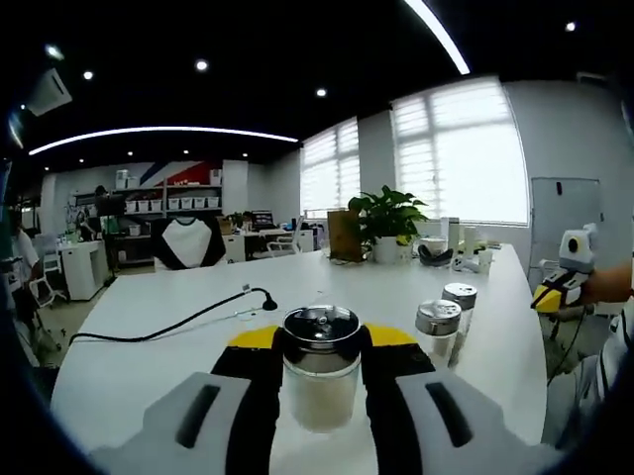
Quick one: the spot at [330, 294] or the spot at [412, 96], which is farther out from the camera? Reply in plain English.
As for the spot at [412, 96] and the spot at [330, 294], the farther away is the spot at [412, 96].
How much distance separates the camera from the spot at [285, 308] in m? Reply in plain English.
Along the camera's viewing axis, the spot at [285, 308] is 0.49m out.
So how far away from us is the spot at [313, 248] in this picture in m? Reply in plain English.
From the viewpoint of this photo, the spot at [313, 248] is 3.34m away.
